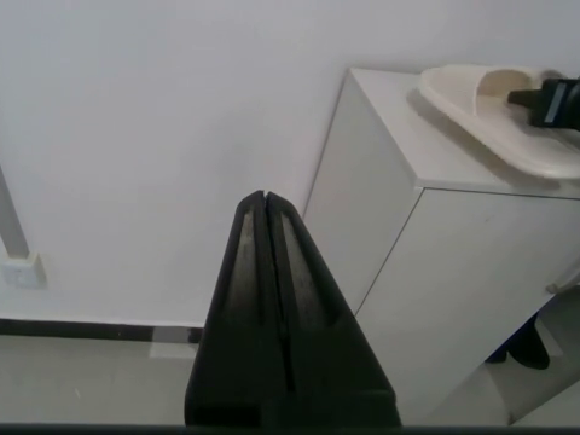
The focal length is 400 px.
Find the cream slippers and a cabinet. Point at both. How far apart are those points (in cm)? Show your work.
Cream slippers: at (487, 103), depth ≈ 36.2 cm
Cabinet: at (393, 218), depth ≈ 35.1 cm
Difference in the image plane ≈ 13.9 cm
Depth difference = 36.2 - 35.1 = 1.1 cm
Total distance = √(difference in the image plane² + depth difference²) = √(13.9² + 1.1²) = 13.9 cm
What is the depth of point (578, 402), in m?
0.612
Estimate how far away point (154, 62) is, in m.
0.485
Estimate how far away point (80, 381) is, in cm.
81.3
